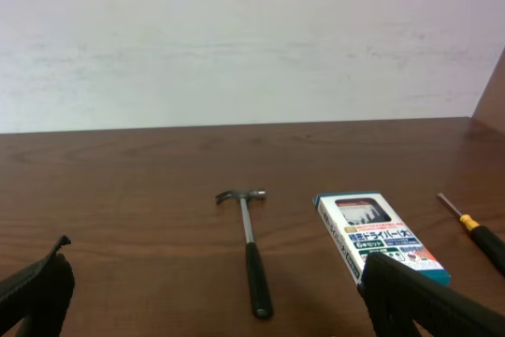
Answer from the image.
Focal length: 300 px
What distance lies between the screwdriver and the tips of the gripper, in centimeters? Answer in JSON. -> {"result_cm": 35}
Looking down the gripper's axis, how far ahead of the tips is the box at (367, 228), in centimeters? Answer in JSON. -> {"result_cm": 19}
what sideways move puts the gripper in line with the box at (367, 228), in centimeters? Answer in JSON. Count left as positive. -> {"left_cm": -16}
